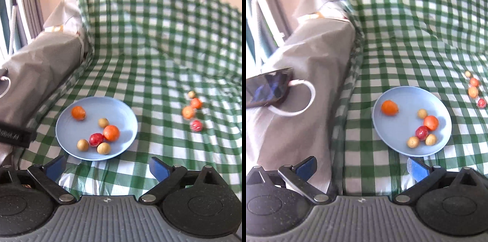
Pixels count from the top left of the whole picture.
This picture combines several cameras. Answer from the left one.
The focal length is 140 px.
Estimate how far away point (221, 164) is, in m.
0.26
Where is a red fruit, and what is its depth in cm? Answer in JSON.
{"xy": [96, 139], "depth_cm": 28.9}
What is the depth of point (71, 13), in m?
0.49
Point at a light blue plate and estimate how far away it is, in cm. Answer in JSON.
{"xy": [124, 115], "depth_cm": 35.2}
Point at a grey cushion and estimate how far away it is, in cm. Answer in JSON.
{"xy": [38, 61], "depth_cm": 34.0}
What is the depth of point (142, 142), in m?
0.32
